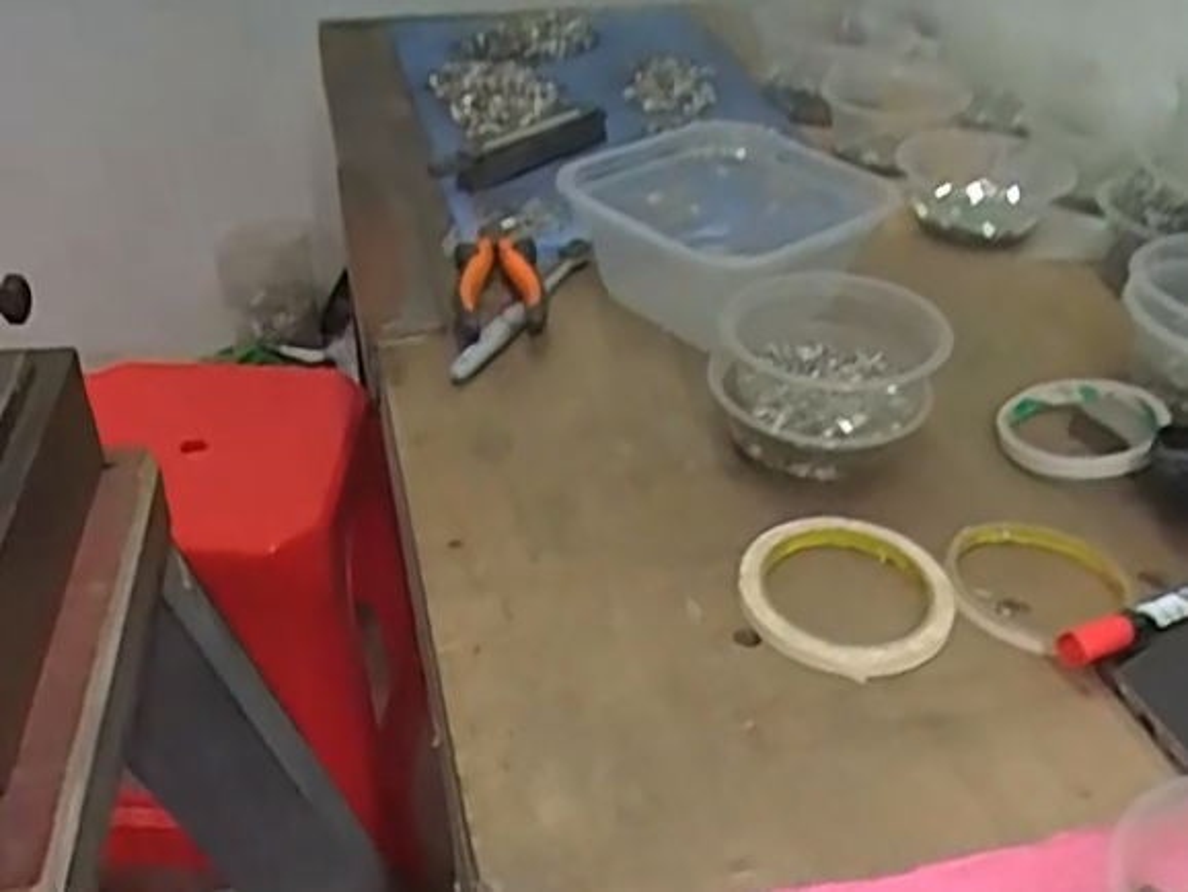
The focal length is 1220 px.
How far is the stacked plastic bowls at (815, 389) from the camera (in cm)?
65.0
